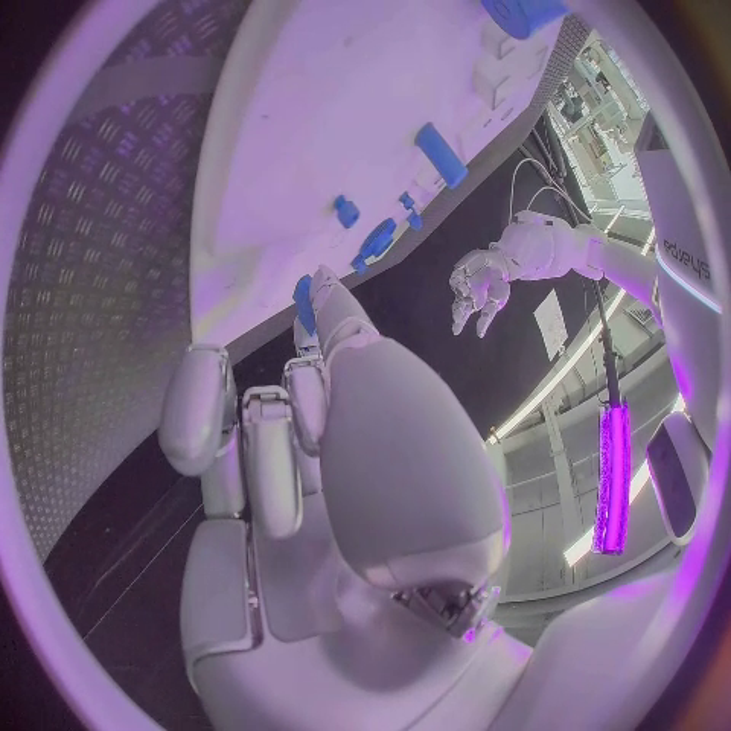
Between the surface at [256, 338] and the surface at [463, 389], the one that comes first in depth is the surface at [256, 338].
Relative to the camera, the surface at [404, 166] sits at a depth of fourteen centimetres.
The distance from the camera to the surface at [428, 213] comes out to forty-three centimetres.
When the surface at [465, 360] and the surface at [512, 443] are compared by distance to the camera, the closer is the surface at [465, 360].
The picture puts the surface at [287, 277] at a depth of eighteen centimetres.
